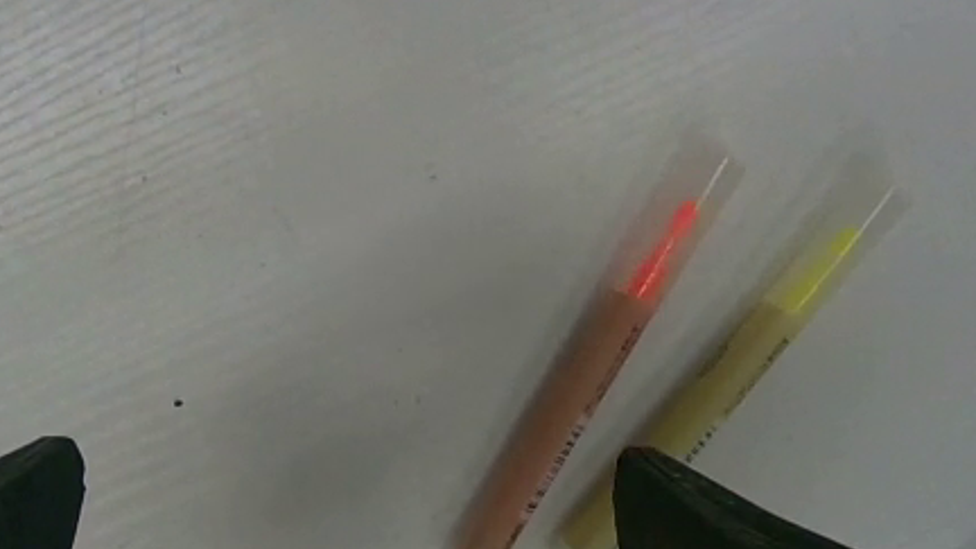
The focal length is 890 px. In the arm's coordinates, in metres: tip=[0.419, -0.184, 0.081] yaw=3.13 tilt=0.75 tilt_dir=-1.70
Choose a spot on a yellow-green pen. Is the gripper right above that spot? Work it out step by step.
Yellow-green pen: at (864, 208)
Spot straight below the gripper: (324, 394)
Error right in the image ~ 0.130 m
Error up in the image ~ 0.045 m
Image right, in the arm's axes = (cos(yaw), sin(yaw)) = (cos(3.13), sin(3.13)) = (-1.000, 0.012)
Image up, in the arm's axes = (-sin(yaw), cos(yaw)) = (-0.012, -1.000)
Move = error right * image right + error up * image up = 0.130 * (-1.000, 0.012) + 0.045 * (-0.012, -1.000) = (-0.131, -0.043) m
New position = tip + move = (0.419, -0.184) + (-0.131, -0.043) = (0.288, -0.227) m
Distance to move = sqrt((-0.131)**2 + (-0.043)**2) = 0.138 m
Lined up (within 0.02 m)? 0.138 >= 0.02, so no
